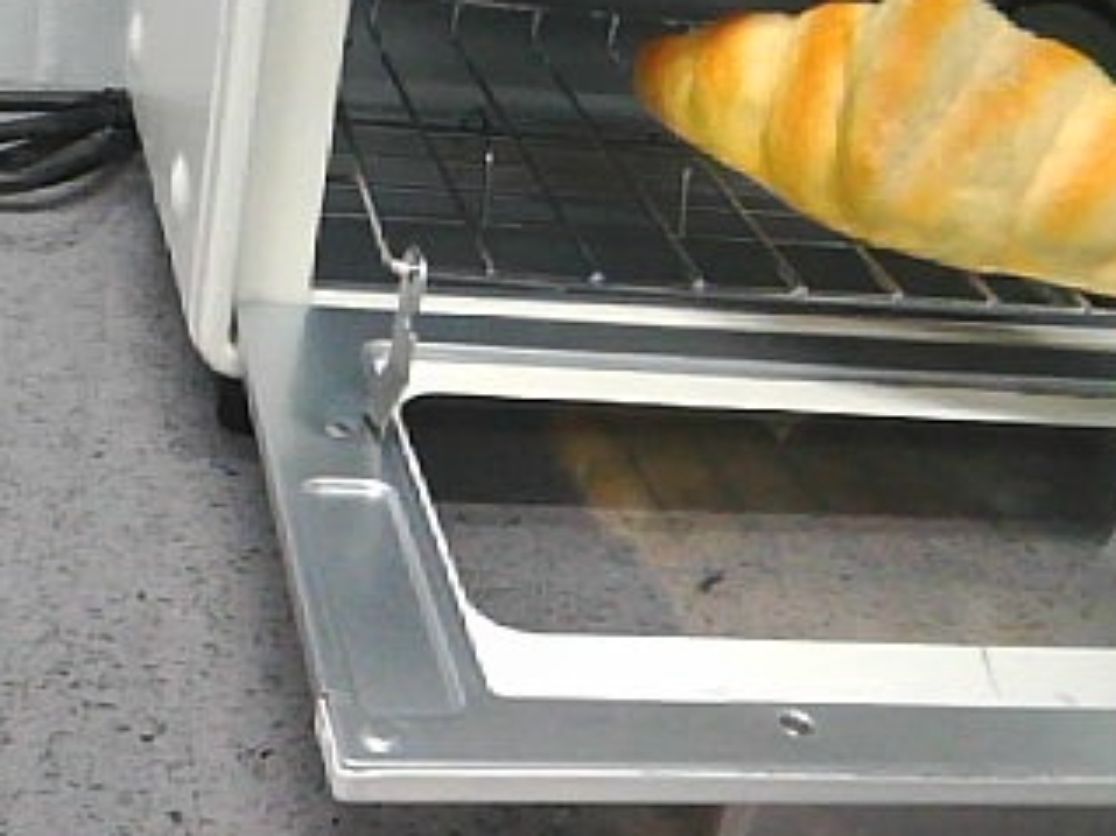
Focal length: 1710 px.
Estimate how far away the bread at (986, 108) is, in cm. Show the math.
Actual span ≈ 5.3 cm
Edges: (945, 260), (1010, 24)
Span in the image = √((1010 − 945)² + (260 − 24)²) = 245 px
Depth = focal length × actual span / span in the image = 1710 × 5.3 / 245 = 37.0 cm
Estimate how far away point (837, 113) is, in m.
0.383
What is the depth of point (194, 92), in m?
0.405
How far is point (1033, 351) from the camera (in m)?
0.444
